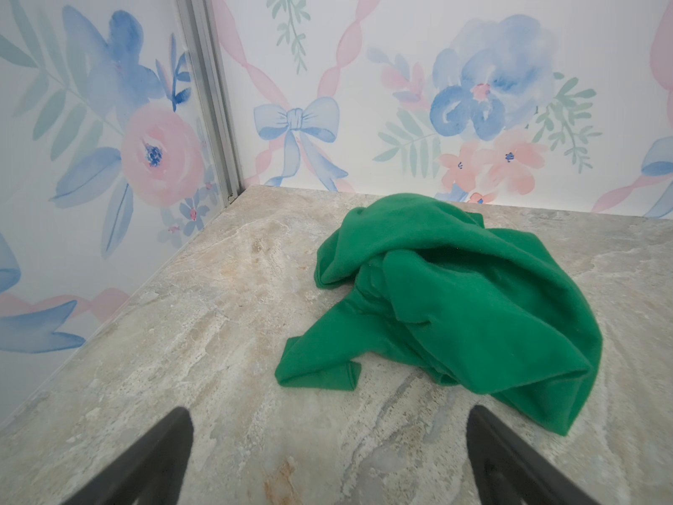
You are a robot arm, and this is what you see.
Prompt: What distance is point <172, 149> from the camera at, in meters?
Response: It's roughly 0.390 m from the lens.

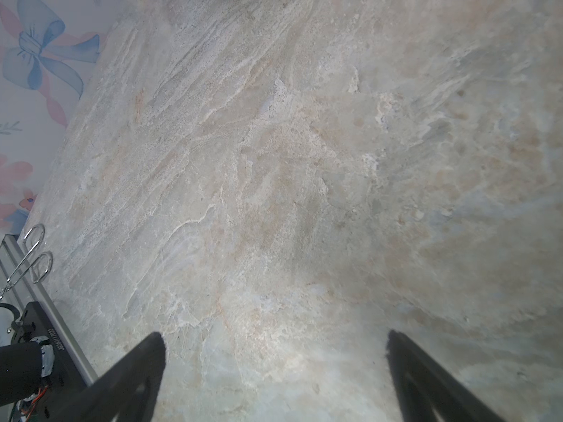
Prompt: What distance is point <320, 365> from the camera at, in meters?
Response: It's roughly 0.182 m from the lens.

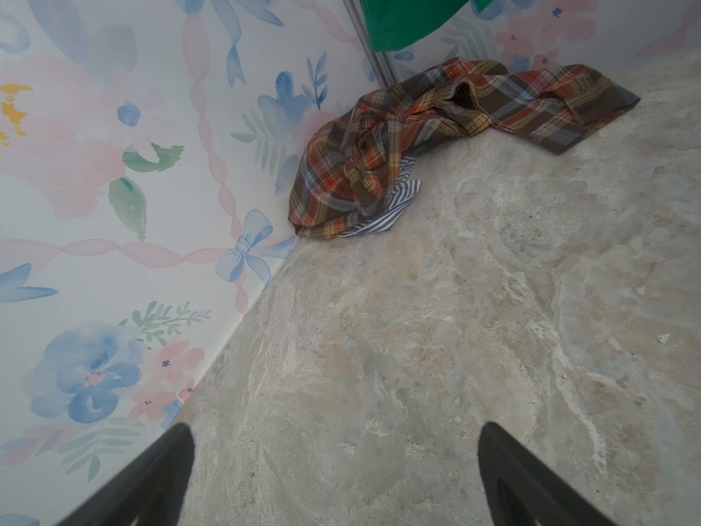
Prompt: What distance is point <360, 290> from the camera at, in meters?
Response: It's roughly 0.444 m from the lens.

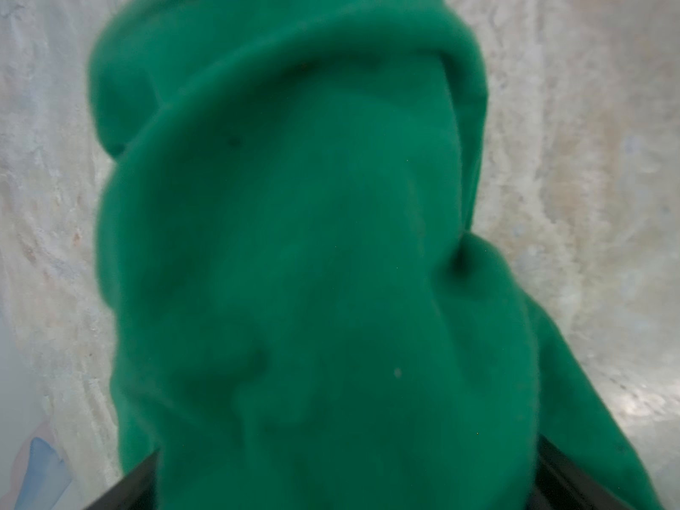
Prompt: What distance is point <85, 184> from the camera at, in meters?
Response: It's roughly 0.189 m from the lens.

